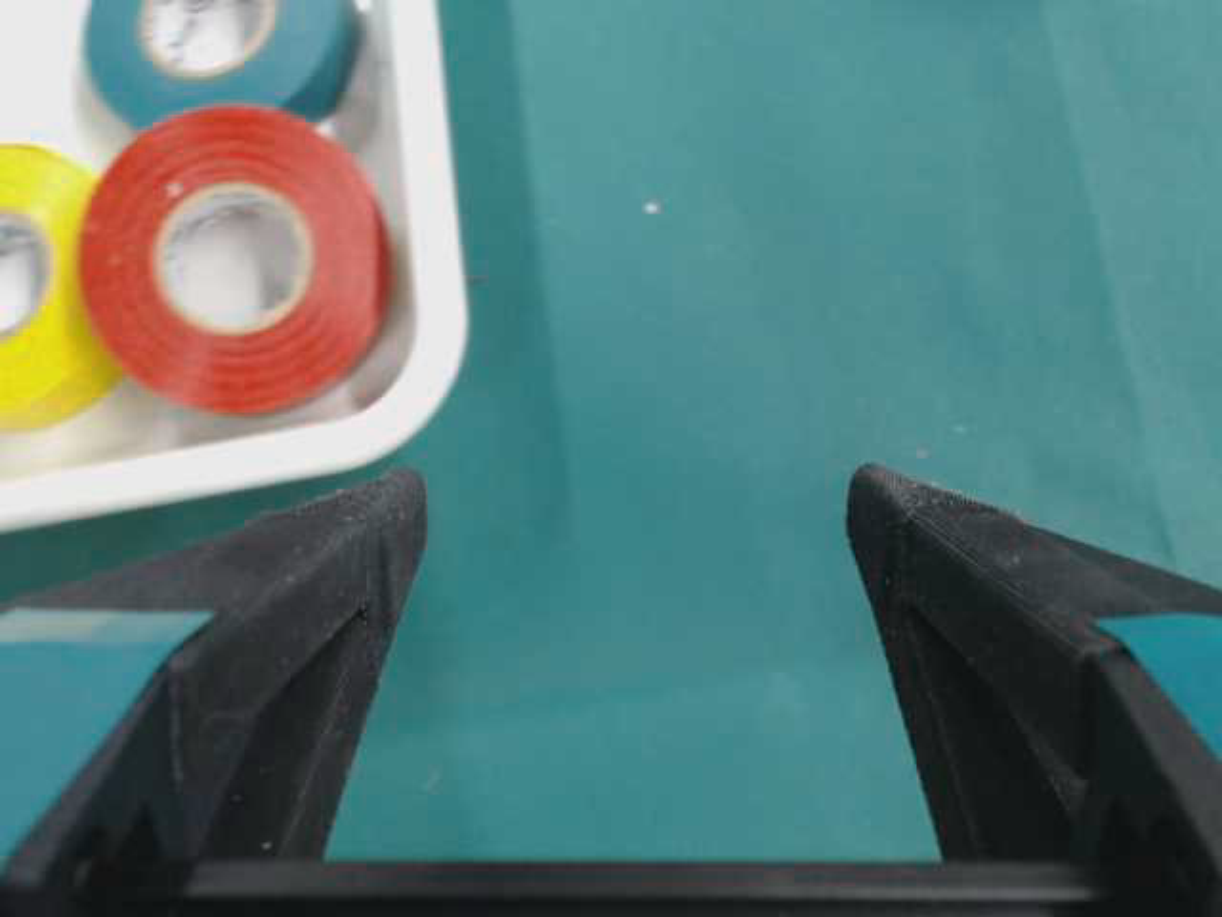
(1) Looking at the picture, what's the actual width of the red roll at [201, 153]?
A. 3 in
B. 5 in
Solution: A. 3 in
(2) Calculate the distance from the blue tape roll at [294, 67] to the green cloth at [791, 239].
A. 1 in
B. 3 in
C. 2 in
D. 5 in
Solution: D. 5 in
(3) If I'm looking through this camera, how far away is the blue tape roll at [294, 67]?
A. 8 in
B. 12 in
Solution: B. 12 in
